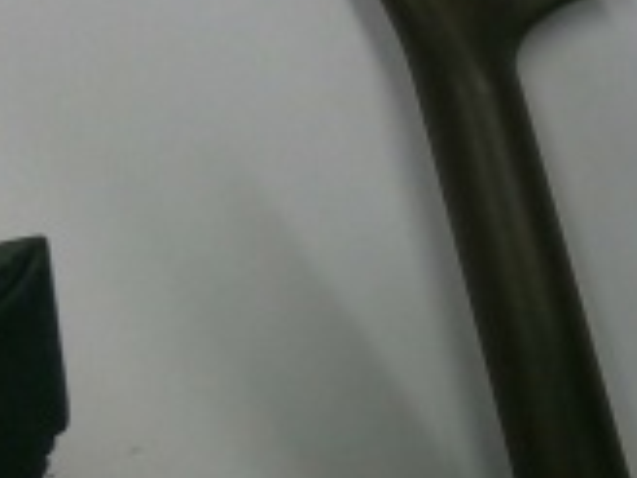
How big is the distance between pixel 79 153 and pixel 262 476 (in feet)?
0.221

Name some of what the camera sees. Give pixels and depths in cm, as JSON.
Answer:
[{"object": "comb", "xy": [526, 277], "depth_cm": 14.2}]

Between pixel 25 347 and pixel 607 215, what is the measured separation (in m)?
0.112

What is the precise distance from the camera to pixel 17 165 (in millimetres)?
160

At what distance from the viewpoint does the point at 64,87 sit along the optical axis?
0.161 metres

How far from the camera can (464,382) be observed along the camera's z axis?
15.3 cm

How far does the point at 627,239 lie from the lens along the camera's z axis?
15.5cm

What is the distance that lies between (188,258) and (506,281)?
5.8 centimetres

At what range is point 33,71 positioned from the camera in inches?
6.38

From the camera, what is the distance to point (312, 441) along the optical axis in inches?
6.00

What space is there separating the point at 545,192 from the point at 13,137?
9.8 cm

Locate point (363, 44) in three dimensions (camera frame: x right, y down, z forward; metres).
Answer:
(0.009, -0.037, 0.161)

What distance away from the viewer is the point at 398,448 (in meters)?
0.152

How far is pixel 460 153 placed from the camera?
0.475 ft

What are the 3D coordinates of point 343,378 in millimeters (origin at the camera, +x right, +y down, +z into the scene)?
(5, 25, 154)
